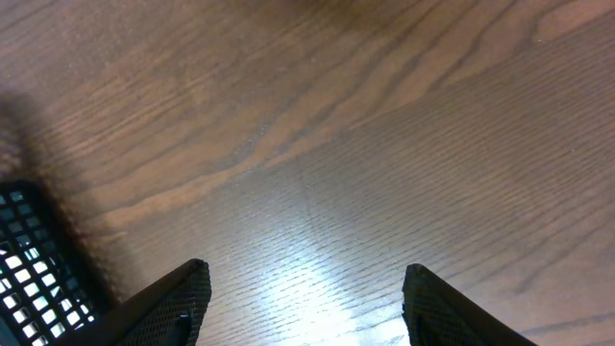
What's the distance to the point at (x=318, y=185) from the camera position? Answer in metres. Format: JSON
Answer: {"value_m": 0.255}
What's the distance to the point at (x=329, y=122) from the camera position? Answer in metres. Format: JSON
Answer: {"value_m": 0.246}
What's the distance to the point at (x=596, y=67) from the camera position? Answer in metres. Format: JSON
Answer: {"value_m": 0.221}
What's the distance to the point at (x=187, y=21) from the camera position? Answer in metres. Format: JSON
Answer: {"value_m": 0.243}
